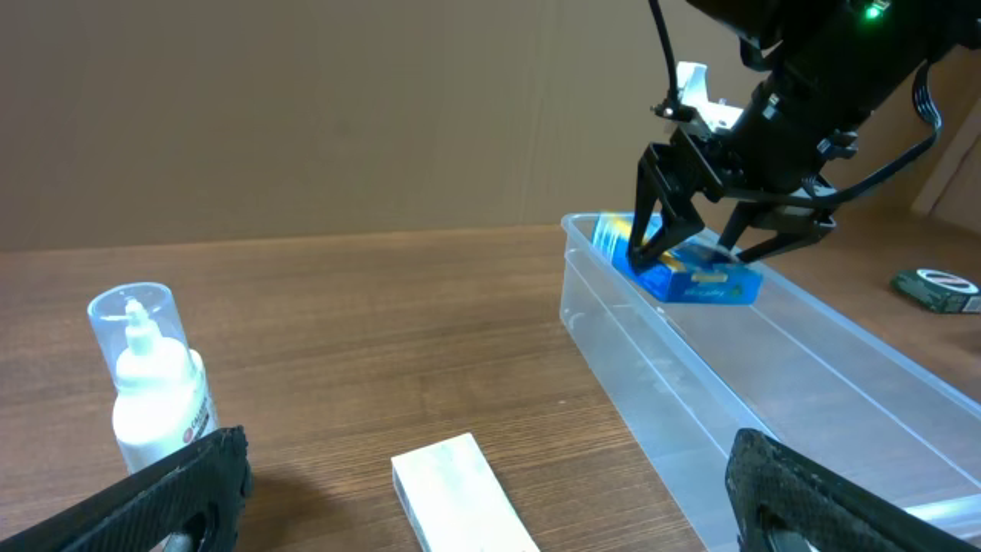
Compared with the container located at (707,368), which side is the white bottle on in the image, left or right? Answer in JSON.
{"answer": "left"}
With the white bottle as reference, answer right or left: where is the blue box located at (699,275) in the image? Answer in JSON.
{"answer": "right"}
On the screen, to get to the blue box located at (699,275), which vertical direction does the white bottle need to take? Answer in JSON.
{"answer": "up"}
